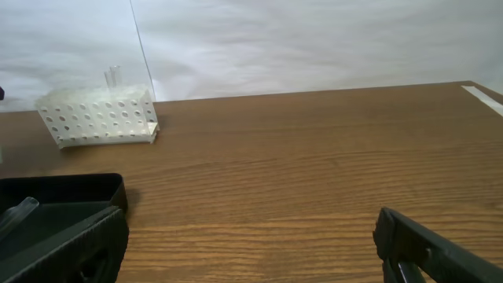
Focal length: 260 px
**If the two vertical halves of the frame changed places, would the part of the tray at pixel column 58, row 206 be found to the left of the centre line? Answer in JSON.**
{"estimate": "no"}

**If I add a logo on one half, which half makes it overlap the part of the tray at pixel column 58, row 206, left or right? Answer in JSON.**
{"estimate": "left"}

